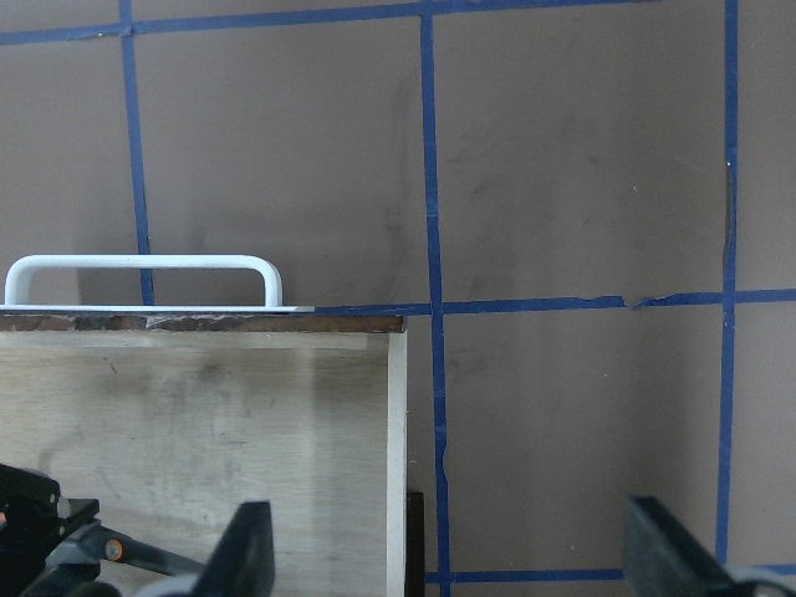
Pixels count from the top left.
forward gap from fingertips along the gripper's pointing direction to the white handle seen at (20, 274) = 19.4 cm
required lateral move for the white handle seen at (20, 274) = left
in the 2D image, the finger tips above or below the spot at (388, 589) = above
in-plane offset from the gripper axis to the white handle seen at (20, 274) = left by 24.3 cm, up by 5.6 cm
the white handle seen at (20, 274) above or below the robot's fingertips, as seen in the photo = above
